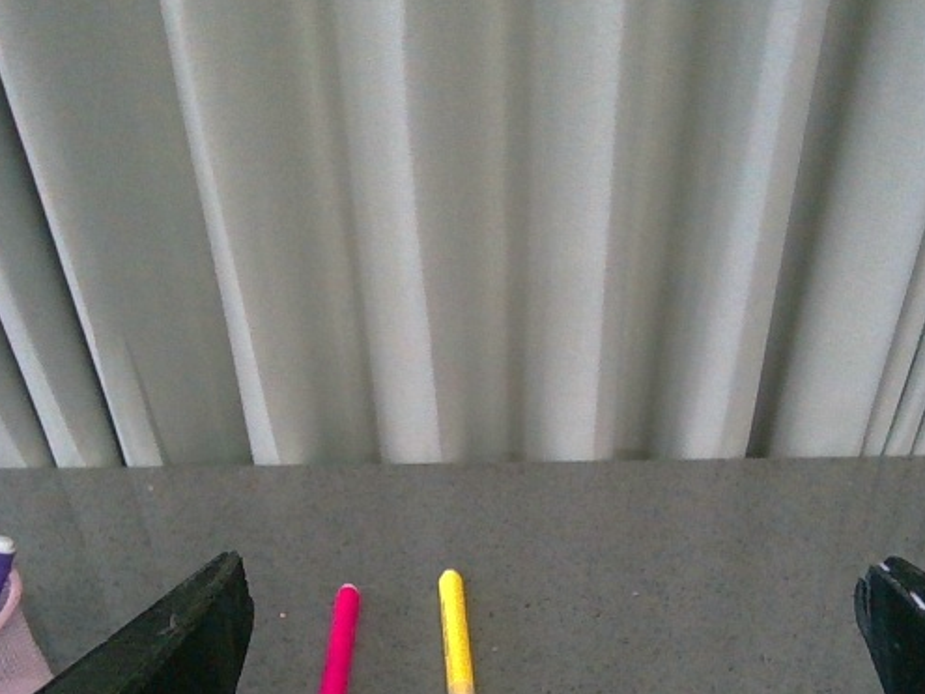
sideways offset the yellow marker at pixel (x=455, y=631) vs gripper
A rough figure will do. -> Left 3 cm
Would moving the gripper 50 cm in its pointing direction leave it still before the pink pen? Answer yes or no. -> No
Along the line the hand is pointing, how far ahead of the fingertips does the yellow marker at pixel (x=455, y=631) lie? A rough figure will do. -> 26 cm
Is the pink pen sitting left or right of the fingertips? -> Left
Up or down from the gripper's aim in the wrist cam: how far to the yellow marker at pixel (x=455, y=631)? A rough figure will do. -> Down 29 cm
